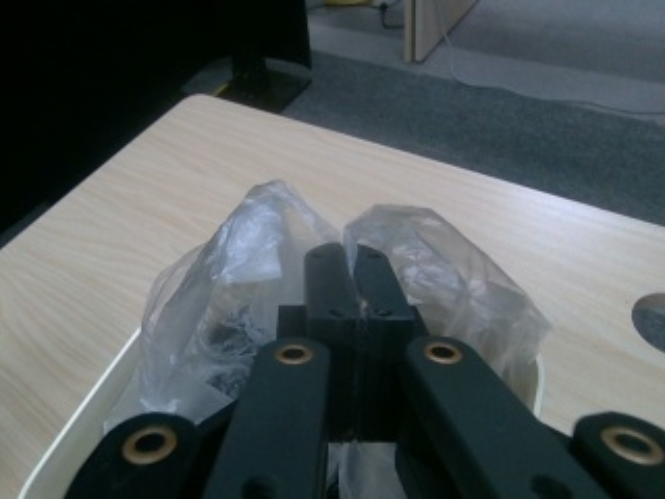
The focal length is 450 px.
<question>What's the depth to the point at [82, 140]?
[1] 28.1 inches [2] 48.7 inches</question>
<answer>2</answer>
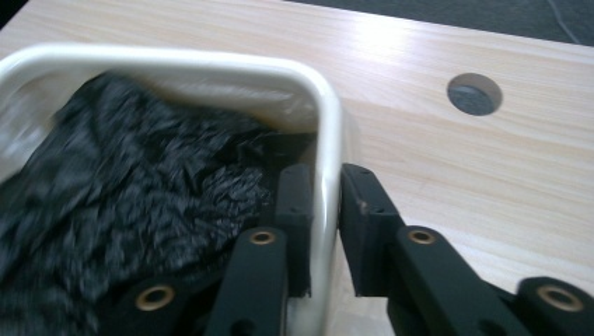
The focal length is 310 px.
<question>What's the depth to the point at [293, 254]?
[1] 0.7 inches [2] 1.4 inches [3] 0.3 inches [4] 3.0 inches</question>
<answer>4</answer>
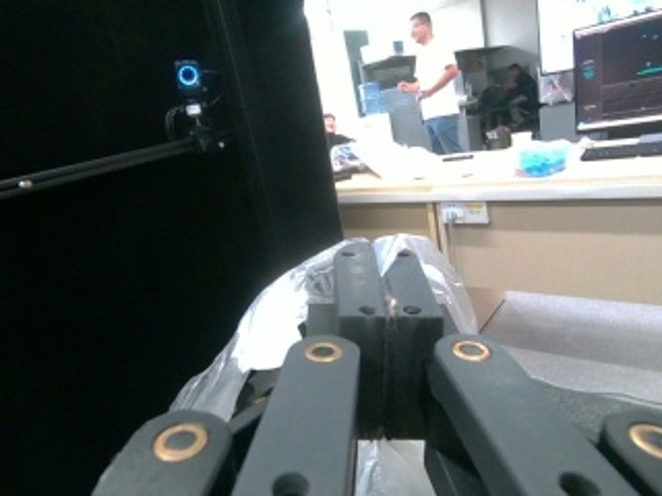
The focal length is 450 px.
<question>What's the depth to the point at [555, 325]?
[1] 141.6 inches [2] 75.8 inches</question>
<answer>2</answer>
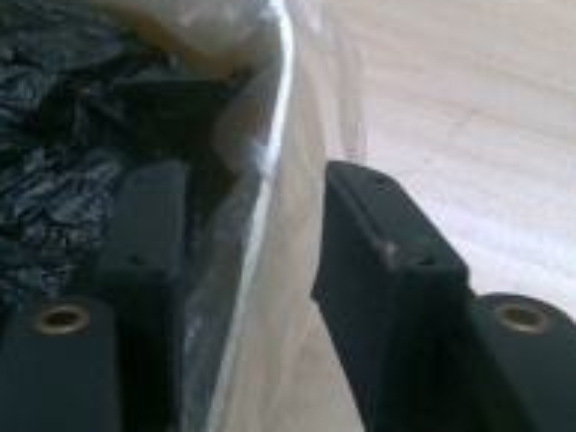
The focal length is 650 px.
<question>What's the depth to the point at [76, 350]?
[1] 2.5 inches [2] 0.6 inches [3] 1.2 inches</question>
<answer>1</answer>
